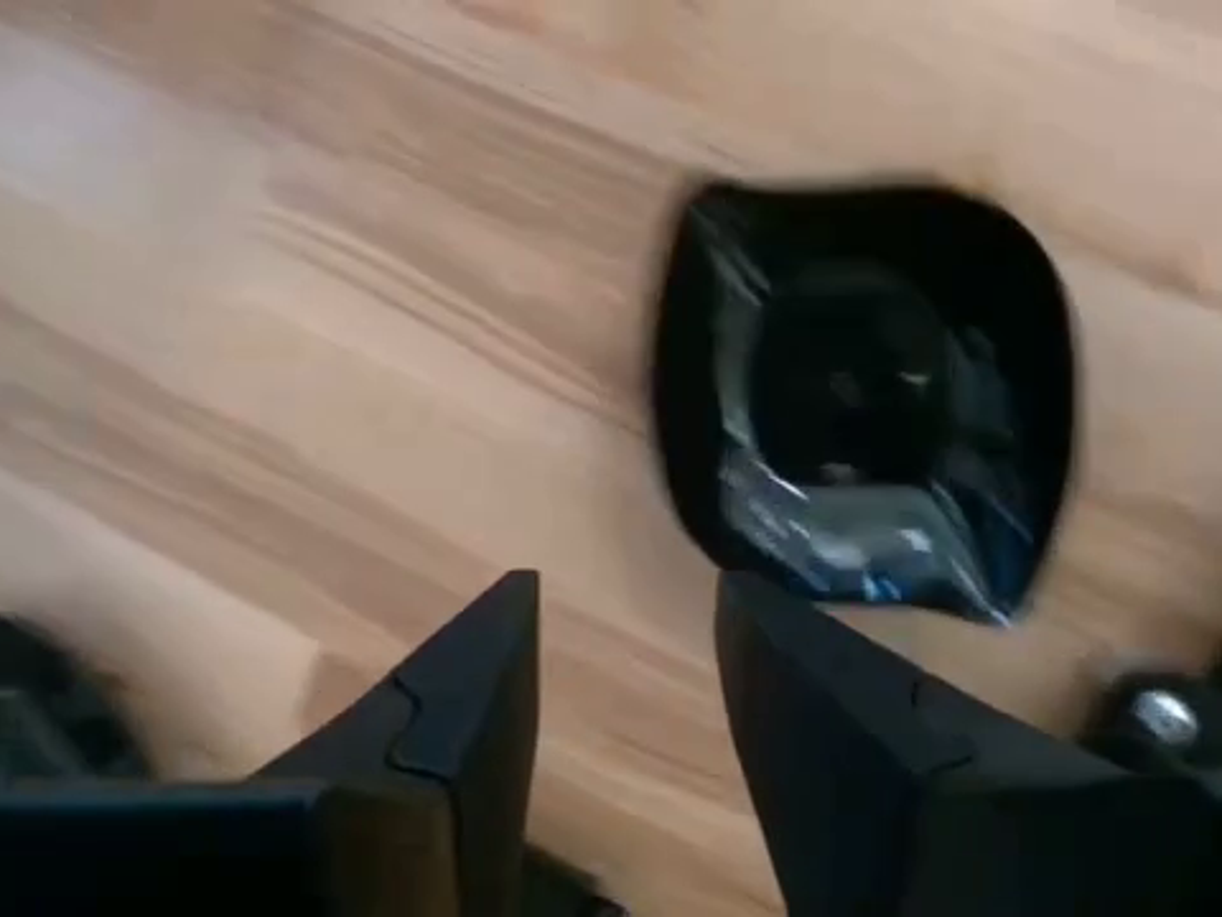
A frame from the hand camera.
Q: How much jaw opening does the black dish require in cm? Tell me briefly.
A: Around 9 cm across.
